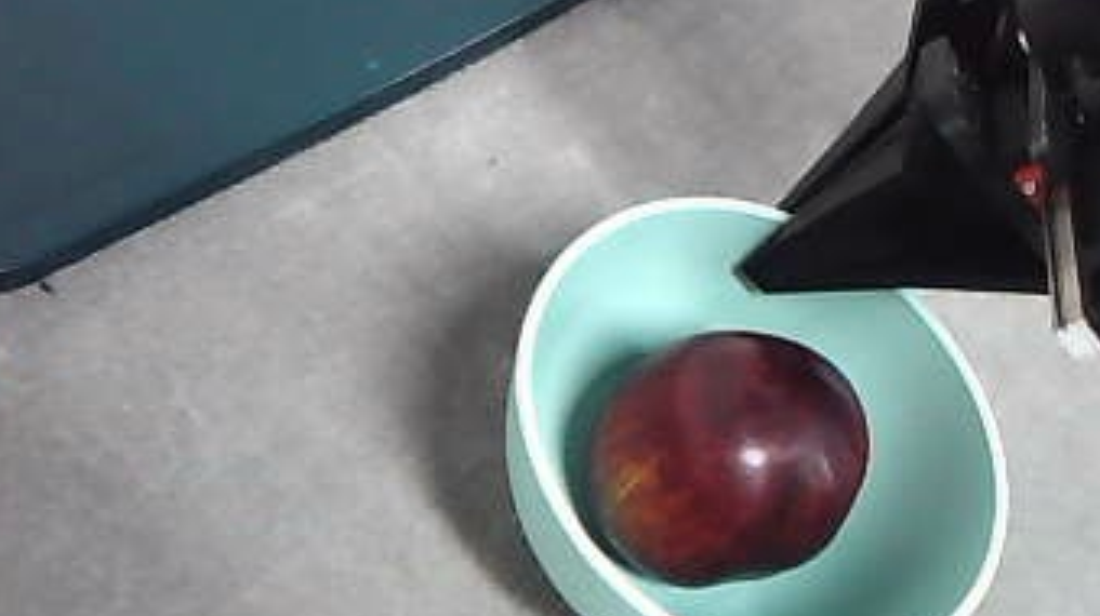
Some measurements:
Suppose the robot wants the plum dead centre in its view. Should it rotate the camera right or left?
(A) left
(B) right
(B) right

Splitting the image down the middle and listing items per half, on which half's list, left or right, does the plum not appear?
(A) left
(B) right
(A) left

